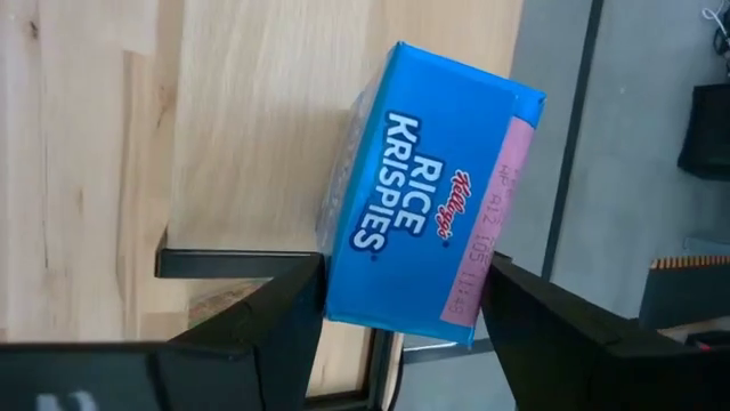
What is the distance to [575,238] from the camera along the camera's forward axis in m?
1.768

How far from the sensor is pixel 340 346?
408 millimetres

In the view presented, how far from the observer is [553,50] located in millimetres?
1467

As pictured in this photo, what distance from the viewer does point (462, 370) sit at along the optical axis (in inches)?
54.88

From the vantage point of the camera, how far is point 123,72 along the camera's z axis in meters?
0.280

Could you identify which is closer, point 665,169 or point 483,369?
point 483,369

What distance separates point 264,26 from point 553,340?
180 millimetres

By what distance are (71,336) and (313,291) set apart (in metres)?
0.324

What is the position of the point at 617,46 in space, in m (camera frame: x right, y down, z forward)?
(1.092, -0.717, 1.614)

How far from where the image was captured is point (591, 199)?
1758mm

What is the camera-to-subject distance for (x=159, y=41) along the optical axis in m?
0.286

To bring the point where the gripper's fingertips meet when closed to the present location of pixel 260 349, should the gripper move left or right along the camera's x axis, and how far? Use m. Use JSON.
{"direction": "left", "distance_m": 0.028}

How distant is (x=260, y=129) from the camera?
0.617ft

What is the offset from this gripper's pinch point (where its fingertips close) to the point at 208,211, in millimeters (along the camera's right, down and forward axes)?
(-92, -17, 76)

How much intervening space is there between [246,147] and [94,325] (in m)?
0.241

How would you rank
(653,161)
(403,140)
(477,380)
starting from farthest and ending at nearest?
(653,161) → (477,380) → (403,140)

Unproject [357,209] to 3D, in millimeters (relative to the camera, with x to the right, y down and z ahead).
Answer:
(-3, 0, 90)

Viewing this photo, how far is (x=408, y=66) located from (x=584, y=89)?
1.817 meters

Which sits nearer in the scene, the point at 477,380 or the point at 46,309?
the point at 46,309

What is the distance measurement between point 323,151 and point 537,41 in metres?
1.524

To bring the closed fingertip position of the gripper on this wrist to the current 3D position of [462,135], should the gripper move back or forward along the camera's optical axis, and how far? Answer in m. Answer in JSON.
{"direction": "back", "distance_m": 0.019}

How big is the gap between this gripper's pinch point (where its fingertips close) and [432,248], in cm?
2.0

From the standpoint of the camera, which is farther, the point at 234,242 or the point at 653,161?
the point at 653,161

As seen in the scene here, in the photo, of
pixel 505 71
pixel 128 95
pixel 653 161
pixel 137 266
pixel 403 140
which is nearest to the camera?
pixel 403 140

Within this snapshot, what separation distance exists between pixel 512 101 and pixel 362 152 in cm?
3.9

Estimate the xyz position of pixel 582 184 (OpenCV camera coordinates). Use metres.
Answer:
(0.987, -0.113, 1.709)

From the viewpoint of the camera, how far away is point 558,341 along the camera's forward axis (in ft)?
0.222
